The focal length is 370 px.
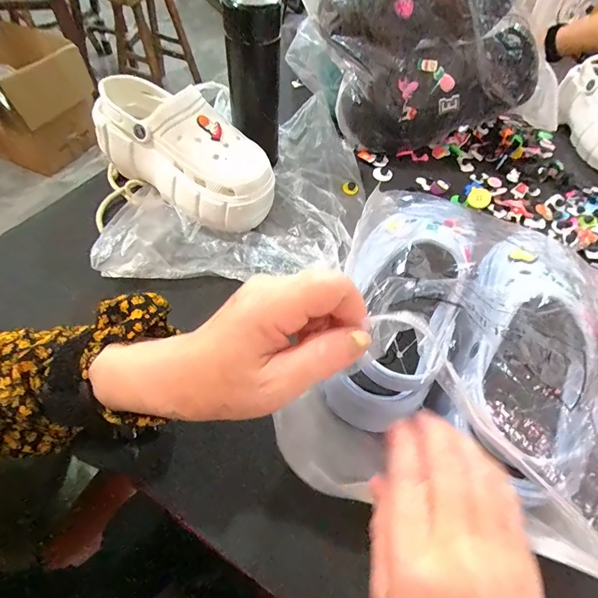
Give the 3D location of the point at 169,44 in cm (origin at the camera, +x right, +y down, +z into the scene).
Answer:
(-70.4, -138.1, 199.7)

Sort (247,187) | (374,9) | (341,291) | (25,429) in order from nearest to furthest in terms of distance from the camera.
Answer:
(341,291)
(25,429)
(247,187)
(374,9)

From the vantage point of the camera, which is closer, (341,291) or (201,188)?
(341,291)

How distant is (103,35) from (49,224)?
6.935ft

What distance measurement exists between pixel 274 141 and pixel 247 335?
43.4cm

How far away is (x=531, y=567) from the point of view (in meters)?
0.174

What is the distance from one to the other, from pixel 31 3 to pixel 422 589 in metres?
2.037

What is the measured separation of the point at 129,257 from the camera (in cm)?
40.5

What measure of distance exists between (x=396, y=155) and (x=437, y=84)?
105mm

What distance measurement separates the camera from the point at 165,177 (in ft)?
1.455

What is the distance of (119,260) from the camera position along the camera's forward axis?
400mm

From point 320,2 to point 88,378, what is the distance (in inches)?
21.67

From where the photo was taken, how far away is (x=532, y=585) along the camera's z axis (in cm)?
17.2

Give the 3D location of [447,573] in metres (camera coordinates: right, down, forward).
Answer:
(0.066, 0.122, 0.163)

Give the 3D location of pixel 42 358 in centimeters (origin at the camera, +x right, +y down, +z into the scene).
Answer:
(-16.0, 3.7, 22.9)

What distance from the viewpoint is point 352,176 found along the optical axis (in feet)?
1.767

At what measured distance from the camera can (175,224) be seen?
1.484 feet

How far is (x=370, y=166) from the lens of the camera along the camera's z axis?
0.553 meters

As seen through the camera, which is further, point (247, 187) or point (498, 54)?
point (498, 54)

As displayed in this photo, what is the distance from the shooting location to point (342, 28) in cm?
49.2

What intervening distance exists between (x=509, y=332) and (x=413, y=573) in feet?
0.576

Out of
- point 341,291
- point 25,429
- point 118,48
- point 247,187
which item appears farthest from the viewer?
point 118,48

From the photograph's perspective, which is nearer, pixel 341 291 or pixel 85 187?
pixel 341 291
